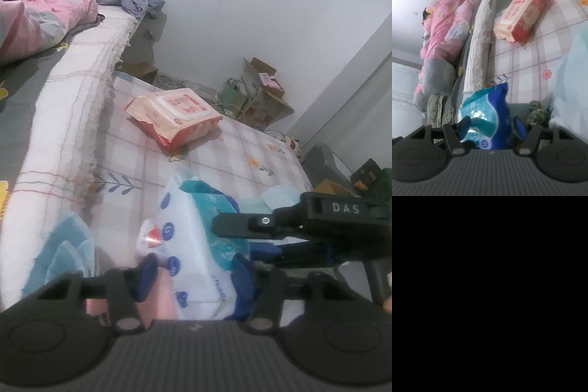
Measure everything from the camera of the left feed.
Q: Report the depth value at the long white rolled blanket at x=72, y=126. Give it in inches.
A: 9.0
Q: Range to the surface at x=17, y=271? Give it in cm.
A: 12.4
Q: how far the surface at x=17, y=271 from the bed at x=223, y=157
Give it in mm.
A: 409
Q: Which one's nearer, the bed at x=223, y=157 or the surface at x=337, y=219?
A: surface at x=337, y=219
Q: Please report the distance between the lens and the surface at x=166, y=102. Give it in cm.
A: 38.3
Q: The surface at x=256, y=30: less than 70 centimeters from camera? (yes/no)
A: No
